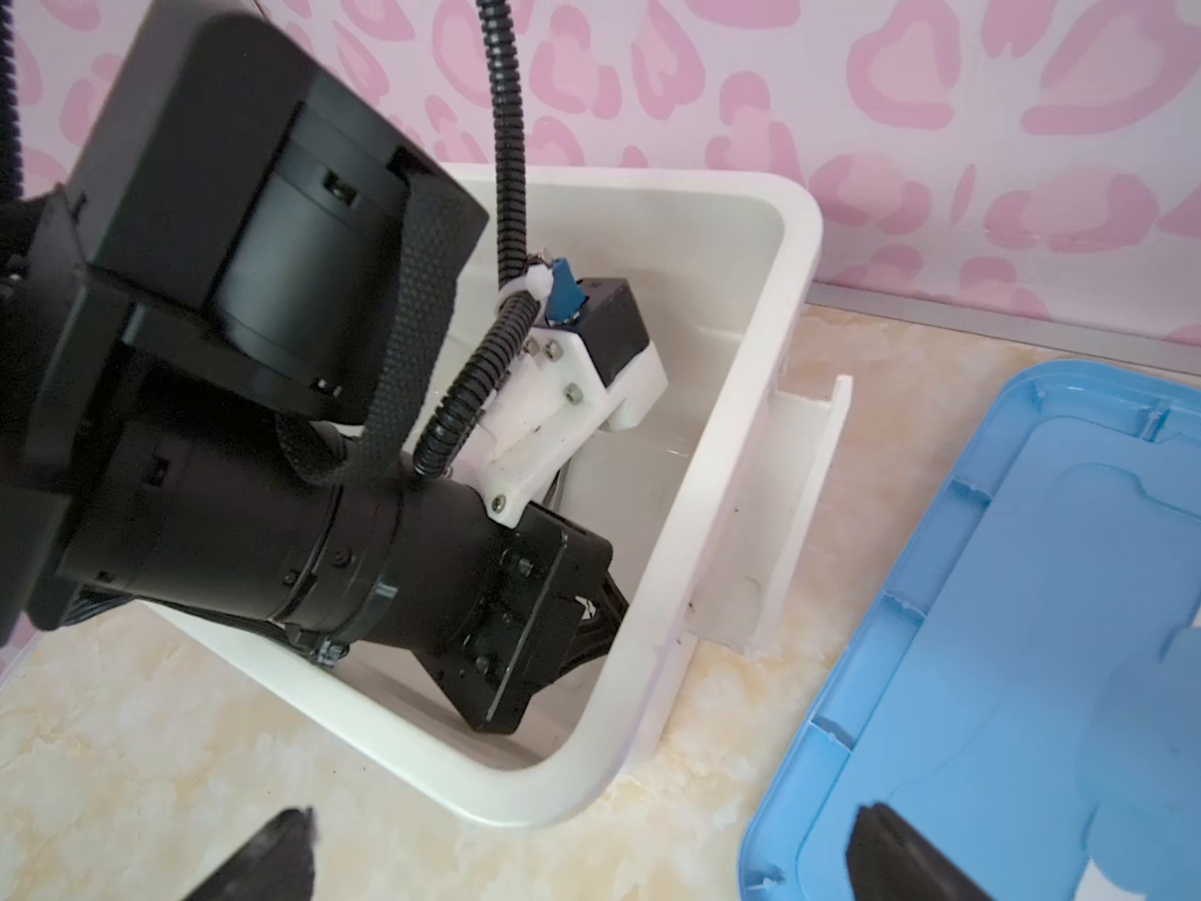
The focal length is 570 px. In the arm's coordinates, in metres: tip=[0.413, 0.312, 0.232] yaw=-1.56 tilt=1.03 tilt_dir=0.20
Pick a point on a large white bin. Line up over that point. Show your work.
Large white bin: at (699, 487)
Spot straight below the gripper: (706, 859)
Gap right in the picture ≈ 0.025 m
Gap up in the picture ≈ 0.089 m
Picture right, in the arm's axes = (cos(yaw), sin(yaw)) = (cos(-1.56), sin(-1.56)) = (0.011, -1.000)
Picture up, in the arm's axes = (-sin(yaw), cos(yaw)) = (1.000, 0.011)
Move = gap right * picture right + gap up * picture up = 0.025 * (0.011, -1.000) + 0.089 * (1.000, 0.011) = (0.089, -0.024) m
New position = tip + move = (0.413, 0.312) + (0.089, -0.024) = (0.502, 0.288) m
Length of the move = sqrt(0.089^2 + (-0.024)^2) = 0.092 m
Lined up already (within 0.02 m)? 0.092 >= 0.02, so no
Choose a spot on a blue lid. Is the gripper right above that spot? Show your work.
Blue lid: at (1113, 686)
Spot straight below the gripper: (706, 859)
Gap right in the picture ≈ 0.189 m
Gap up in the picture ≈ 0.062 m
Picture right, in the arm's axes = (cos(yaw), sin(yaw)) = (cos(-1.56), sin(-1.56)) = (0.011, -1.000)
Picture up, in the arm's axes = (-sin(yaw), cos(yaw)) = (1.000, 0.011)
Move = gap right * picture right + gap up * picture up = 0.189 * (0.011, -1.000) + 0.062 * (1.000, 0.011) = (0.064, -0.188) m
New position = tip + move = (0.413, 0.312) + (0.064, -0.188) = (0.477, 0.124) m
Length of the move = sqrt(0.064^2 + (-0.188)^2) = 0.199 m
Lined up (within 0.02 m)? 0.199 >= 0.02, so no
